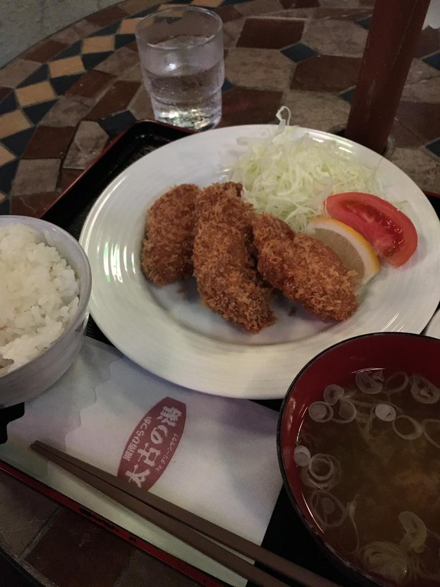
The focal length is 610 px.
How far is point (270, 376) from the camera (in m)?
0.31
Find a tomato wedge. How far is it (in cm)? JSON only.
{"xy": [377, 224], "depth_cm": 36.7}
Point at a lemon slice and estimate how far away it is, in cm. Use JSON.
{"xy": [346, 246], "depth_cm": 36.7}
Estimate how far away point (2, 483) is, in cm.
30.1
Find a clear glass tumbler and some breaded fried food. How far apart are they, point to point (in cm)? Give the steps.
Clear glass tumbler: pixel (183, 65), depth ≈ 49.2 cm
Breaded fried food: pixel (229, 259), depth ≈ 36.5 cm
Offset in the image plane ≈ 16.9 cm
Depth offset = 49.2 − 36.5 = 12.7 cm
Total distance = √(offset in the image plane² + depth offset²) = √(16.9² + 12.7²) = 21.1 cm
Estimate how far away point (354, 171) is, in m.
0.41
